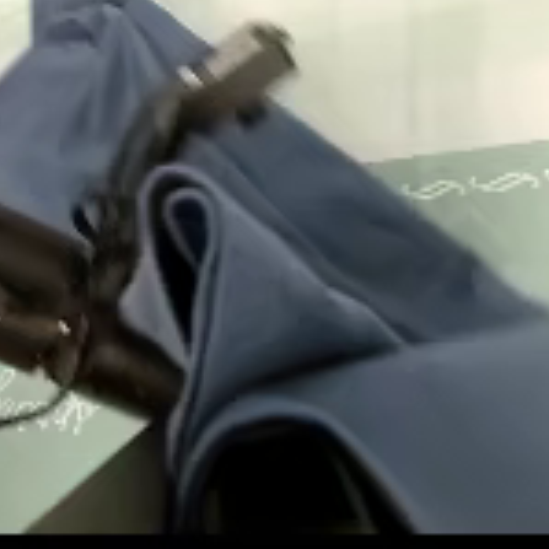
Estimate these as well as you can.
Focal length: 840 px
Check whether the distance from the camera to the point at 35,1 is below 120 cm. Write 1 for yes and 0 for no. 1
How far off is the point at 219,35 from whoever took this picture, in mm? 523 mm
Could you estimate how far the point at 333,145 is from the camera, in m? 0.451 m
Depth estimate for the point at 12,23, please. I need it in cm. 60.5 cm
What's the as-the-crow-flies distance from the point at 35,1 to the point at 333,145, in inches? 11.0 in
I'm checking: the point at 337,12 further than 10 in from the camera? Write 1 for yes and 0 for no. 1
